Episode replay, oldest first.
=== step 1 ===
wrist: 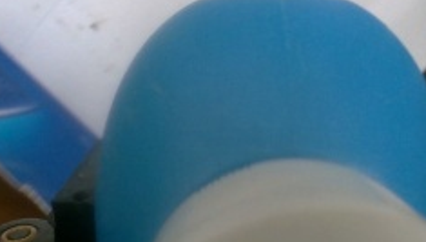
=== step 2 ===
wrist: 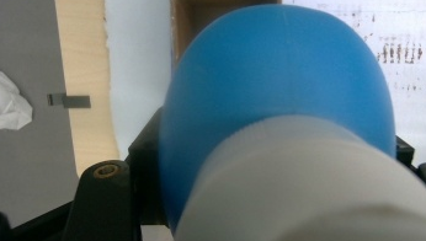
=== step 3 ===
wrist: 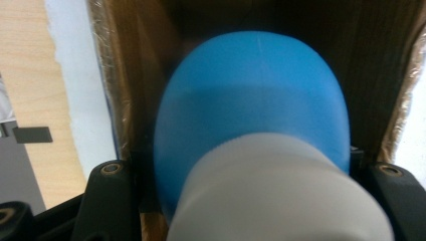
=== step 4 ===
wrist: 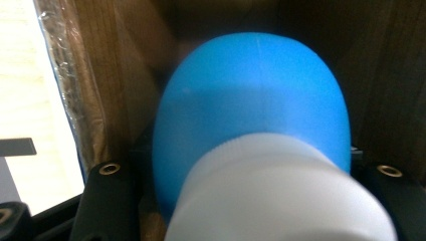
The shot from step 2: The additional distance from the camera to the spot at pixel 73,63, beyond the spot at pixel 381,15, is 58 millimetres.
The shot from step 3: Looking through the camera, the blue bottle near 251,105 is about 78 millimetres away.
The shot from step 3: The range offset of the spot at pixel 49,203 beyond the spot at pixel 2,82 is 56 millimetres.
